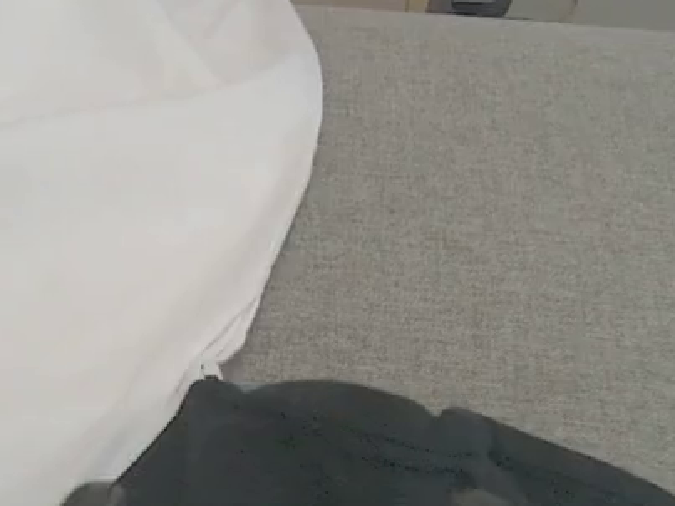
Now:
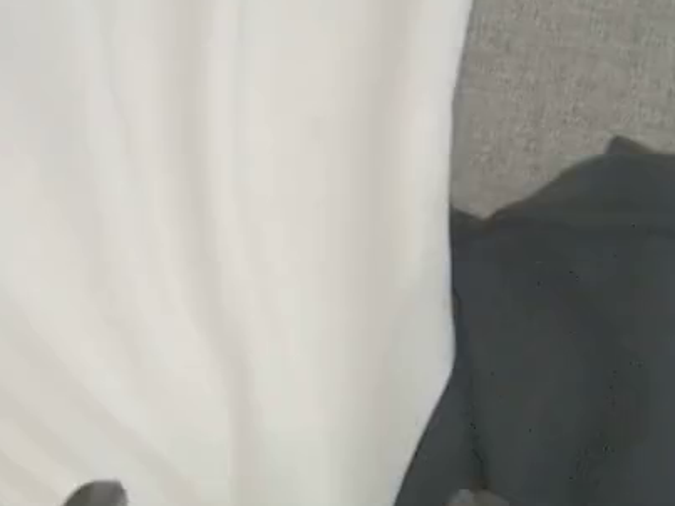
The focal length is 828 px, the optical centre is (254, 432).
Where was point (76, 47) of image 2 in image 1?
out of view
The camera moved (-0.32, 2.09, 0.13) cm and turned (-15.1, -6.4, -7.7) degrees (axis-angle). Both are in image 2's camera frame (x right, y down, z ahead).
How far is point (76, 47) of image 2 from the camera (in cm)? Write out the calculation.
Same point in image 1: out of view, so can't triangulate
Depth by eye ~ 19.9 cm
